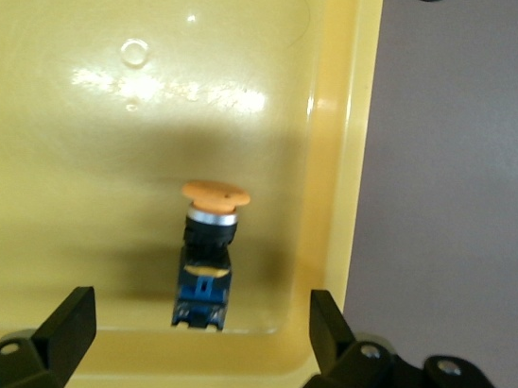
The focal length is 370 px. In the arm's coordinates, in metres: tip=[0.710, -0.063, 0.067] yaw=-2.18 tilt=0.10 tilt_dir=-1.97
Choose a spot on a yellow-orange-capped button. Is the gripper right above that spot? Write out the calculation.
Yellow-orange-capped button: at (207, 255)
Going straight down, the gripper lands at: (203, 274)
Offset right in the image ≈ 0.003 m
Offset up in the image ≈ 0.008 m
Image right, in the arm's axes = (cos(yaw), sin(yaw)) = (cos(-2.18), sin(-2.18)) = (-0.572, -0.820)
Image up, in the arm's axes = (-sin(yaw), cos(yaw)) = (0.820, -0.572)
Move = offset right × image right + offset up × image up = 0.003 × (-0.572, -0.820) + 0.008 × (0.820, -0.572) = (0.005, -0.007) m
Goal = tip + move = (0.710, -0.063) + (0.005, -0.007) = (0.715, -0.070) m
Length of the move = √(0.005² + (-0.007)²) = 0.009 m
Lined up (within 0.02 m)? 0.009 < 0.02, so yes
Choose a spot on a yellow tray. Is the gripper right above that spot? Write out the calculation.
Yellow tray: at (39, 174)
Going straight down, the gripper lands at: (203, 274)
Offset right in the image ≈ -0.094 m
Offset up in the image ≈ 0.050 m
Image right, in the arm's axes = (cos(yaw), sin(yaw)) = (cos(-2.18), sin(-2.18)) = (-0.572, -0.820)
Image up, in the arm's axes = (-sin(yaw), cos(yaw)) = (0.820, -0.572)
Move = offset right × image right + offset up × image up = -0.094 × (-0.572, -0.820) + 0.050 × (0.820, -0.572) = (0.095, 0.048) m
Goal = tip + move = (0.710, -0.063) + (0.095, 0.048) = (0.805, -0.015) m
Length of the move = √(0.095² + 0.048²) = 0.106 m
Lined up (within 0.02 m)? 0.106 ≥ 0.02, so no
